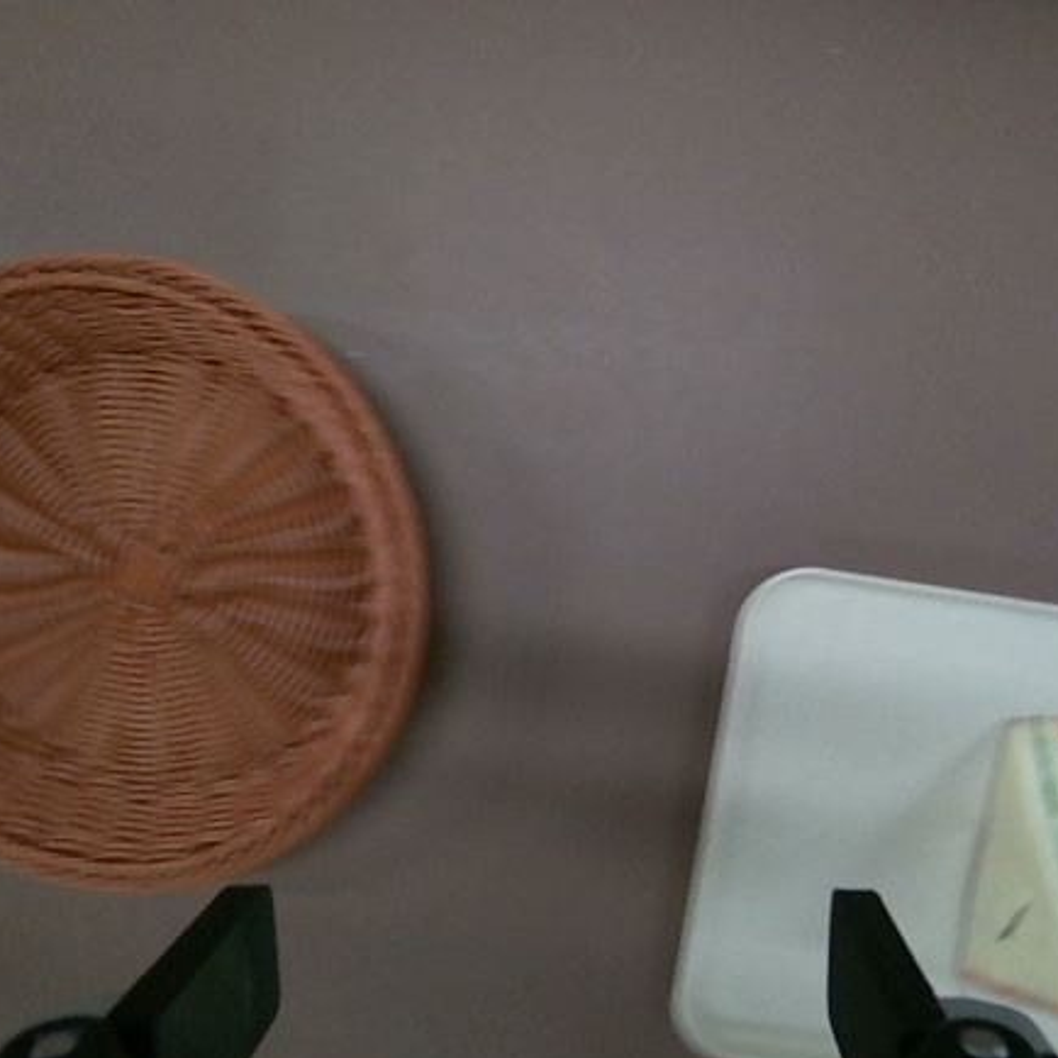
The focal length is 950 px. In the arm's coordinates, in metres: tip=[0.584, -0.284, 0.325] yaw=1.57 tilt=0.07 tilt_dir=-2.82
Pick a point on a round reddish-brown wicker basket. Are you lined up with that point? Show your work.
Round reddish-brown wicker basket: pixel (140, 578)
Spot straight below the gripper: (618, 639)
Gap right in the image: about -0.237 m
Gap up in the image: about 0.036 m
Image right, in the arm's axes = (cos(yaw), sin(yaw)) = (cos(1.57), sin(1.57)) = (0.001, 1.000)
Image up, in the arm's axes = (-sin(yaw), cos(yaw)) = (-1.000, 0.001)
Move = gap right * image right + gap up * image up = -0.237 * (0.001, 1.000) + 0.036 * (-1.000, 0.001) = (-0.036, -0.237) m
New position = tip + move = (0.584, -0.284) + (-0.036, -0.237) = (0.548, -0.521) m
Distance to move = sqrt((-0.036)^2 + (-0.237)^2) = 0.240 m
Lined up (within 0.02 m)? 0.240 >= 0.02, so no
